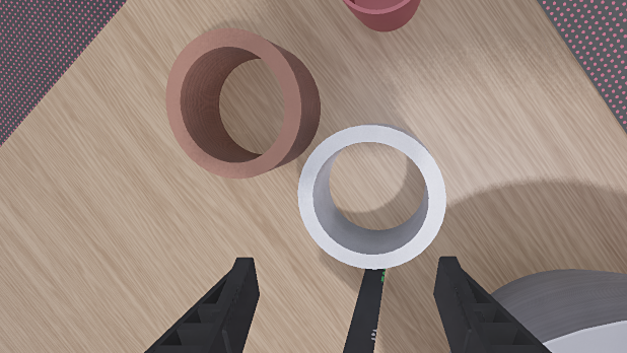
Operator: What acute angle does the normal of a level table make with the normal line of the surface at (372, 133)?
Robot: 0 degrees
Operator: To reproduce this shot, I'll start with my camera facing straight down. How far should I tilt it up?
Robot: 20 degrees
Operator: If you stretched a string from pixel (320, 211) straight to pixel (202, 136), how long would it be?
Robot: 103 mm
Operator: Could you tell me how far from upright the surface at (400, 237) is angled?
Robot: 0 degrees
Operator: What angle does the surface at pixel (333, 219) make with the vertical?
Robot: 0 degrees
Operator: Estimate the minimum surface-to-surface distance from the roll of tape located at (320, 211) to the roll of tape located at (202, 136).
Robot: 13 mm
